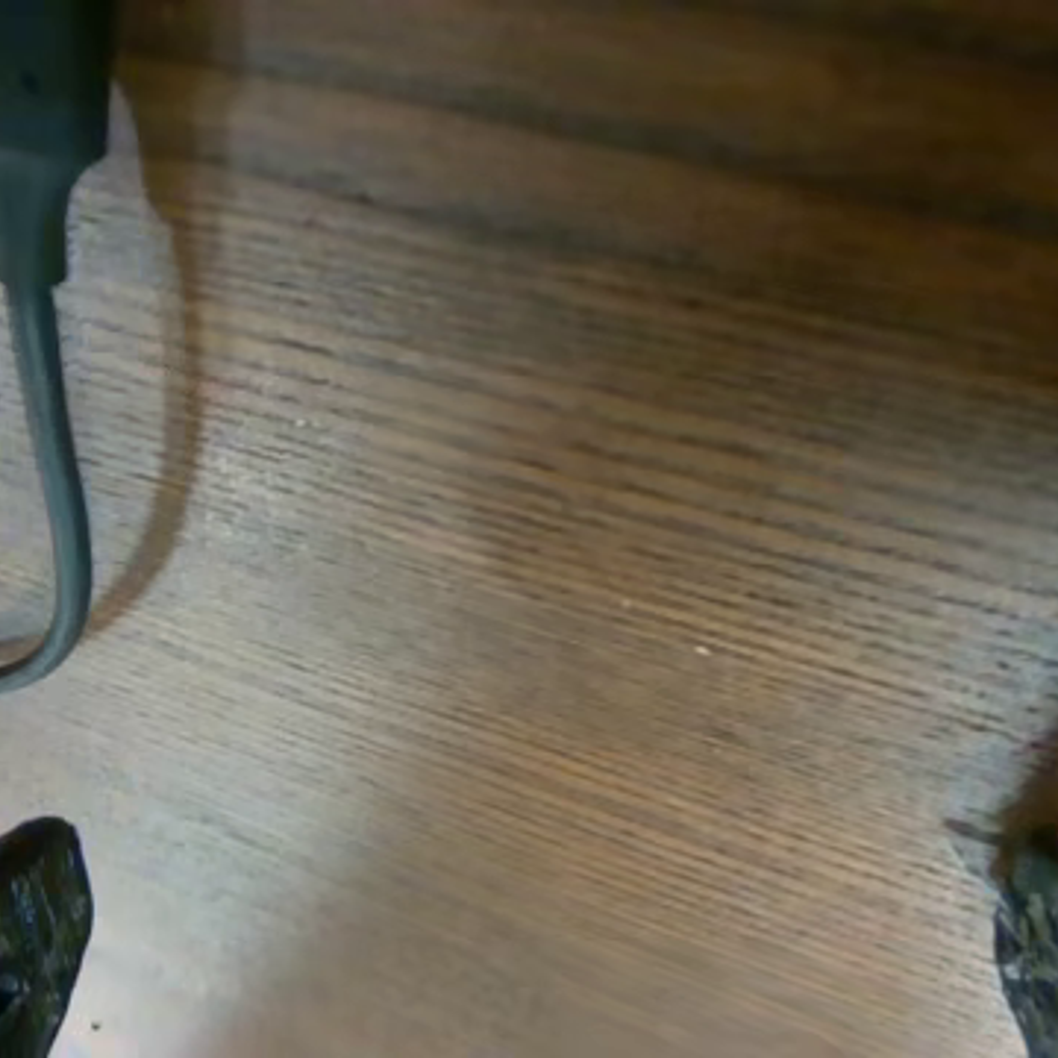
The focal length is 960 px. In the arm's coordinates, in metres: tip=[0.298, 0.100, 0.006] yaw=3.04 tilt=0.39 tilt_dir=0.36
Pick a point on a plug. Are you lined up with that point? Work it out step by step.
Plug: pixel (16, 57)
Spot straight below the gripper: (608, 745)
Error right in the image ≈ -0.047 m
Error up in the image ≈ 0.071 m
Image right, in the arm's axes = (cos(yaw), sin(yaw)) = (cos(3.04), sin(3.04)) = (-0.995, 0.101)
Image up, in the arm's axes = (-sin(yaw), cos(yaw)) = (-0.101, -0.995)
Move = error right × image right + error up × image up = -0.047 × (-0.995, 0.101) + 0.071 × (-0.101, -0.995) = (0.040, -0.075) m
Goal = tip + move = (0.298, 0.100) + (0.040, -0.075) = (0.338, 0.025) m
Distance to move = √(0.040² + (-0.075)²) = 0.085 m
Lined up (within 0.02 m)? 0.085 ≥ 0.02, so no
